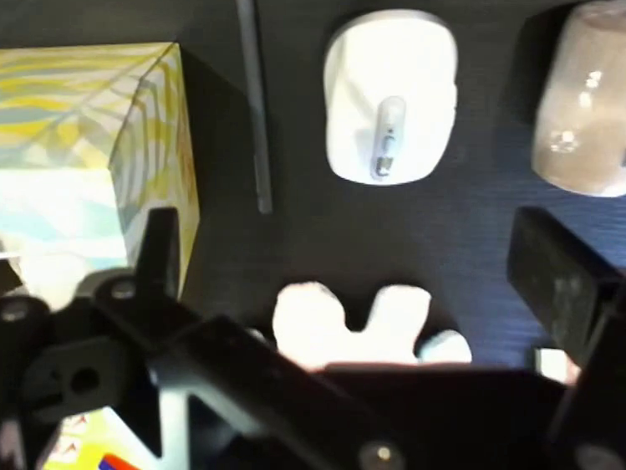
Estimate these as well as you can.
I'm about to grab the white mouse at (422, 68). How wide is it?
6.0 cm.
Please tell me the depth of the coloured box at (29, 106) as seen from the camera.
25.0 cm.
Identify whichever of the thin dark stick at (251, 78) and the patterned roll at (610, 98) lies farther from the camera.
The thin dark stick.
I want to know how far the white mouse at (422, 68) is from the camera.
27.3 cm.
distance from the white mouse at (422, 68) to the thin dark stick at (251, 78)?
8.5 cm.
